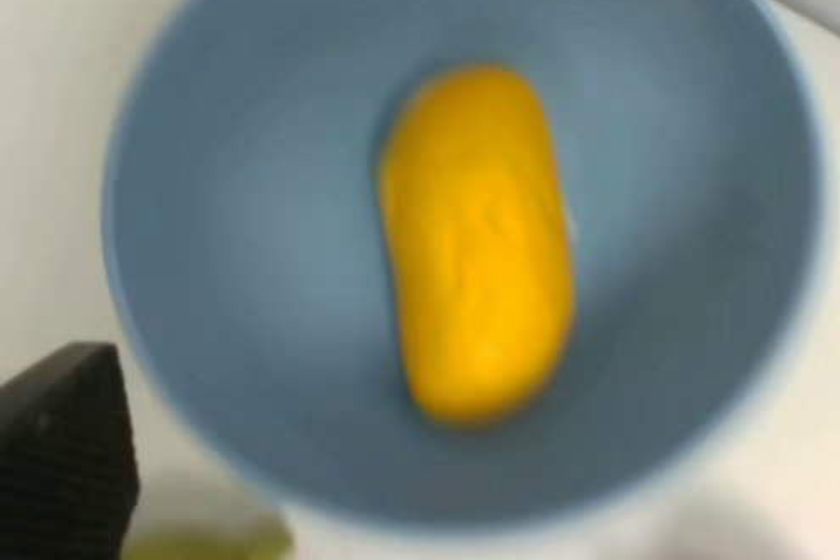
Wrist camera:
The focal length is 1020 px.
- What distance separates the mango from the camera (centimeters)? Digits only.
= 31.7
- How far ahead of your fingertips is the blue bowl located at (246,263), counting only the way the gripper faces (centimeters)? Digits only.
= 19.7
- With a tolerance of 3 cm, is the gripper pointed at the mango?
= No.
